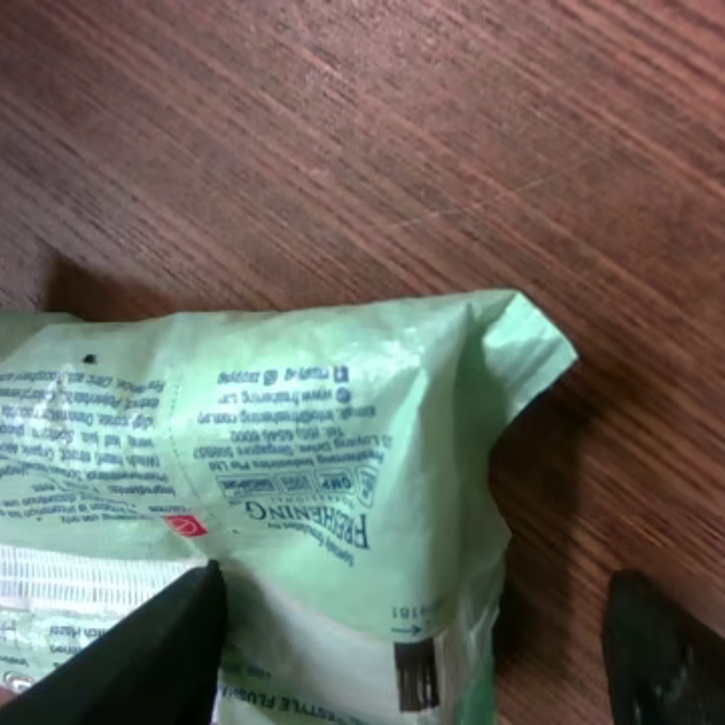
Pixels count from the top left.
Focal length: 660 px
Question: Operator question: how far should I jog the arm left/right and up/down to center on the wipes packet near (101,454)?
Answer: left 3.9 centimetres and up 2.7 centimetres

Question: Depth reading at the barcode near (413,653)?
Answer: about 7.6 centimetres

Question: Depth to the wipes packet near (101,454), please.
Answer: about 8.1 centimetres

